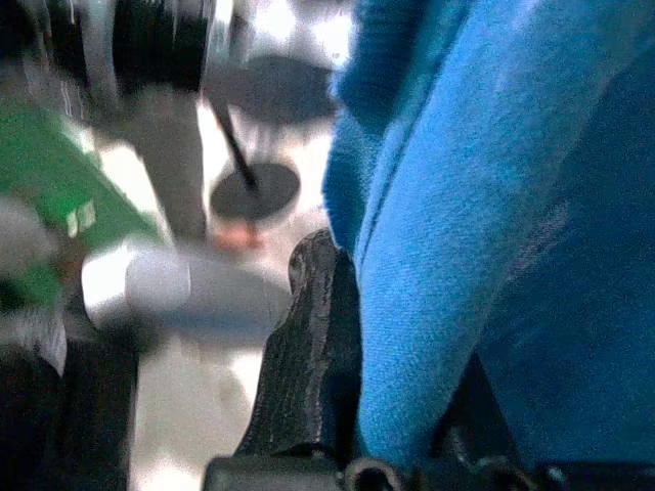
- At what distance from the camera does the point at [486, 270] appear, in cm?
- 5.5 cm.
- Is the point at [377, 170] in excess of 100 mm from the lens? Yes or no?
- no
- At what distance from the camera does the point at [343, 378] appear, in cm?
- Close to 6.1 cm.
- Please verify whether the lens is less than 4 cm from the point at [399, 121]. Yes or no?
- no
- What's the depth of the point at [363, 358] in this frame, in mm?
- 60 mm, roughly.
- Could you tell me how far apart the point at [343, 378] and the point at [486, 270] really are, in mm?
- Around 26 mm.
